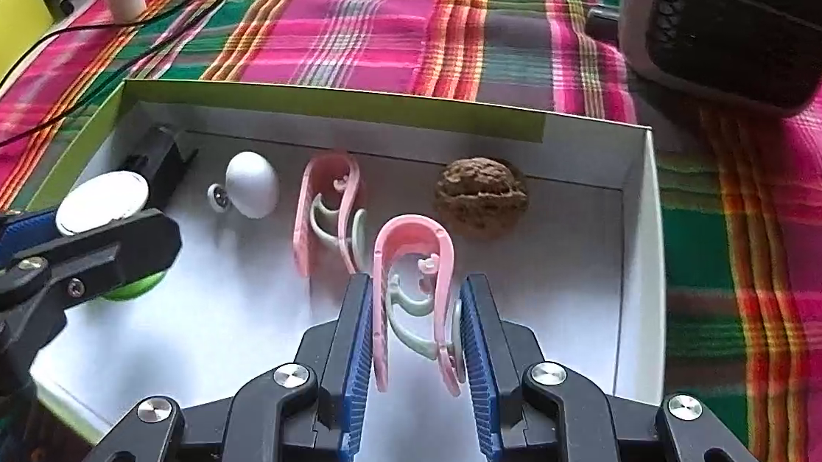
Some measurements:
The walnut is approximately 31 mm in width.
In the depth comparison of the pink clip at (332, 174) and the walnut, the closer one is the walnut.
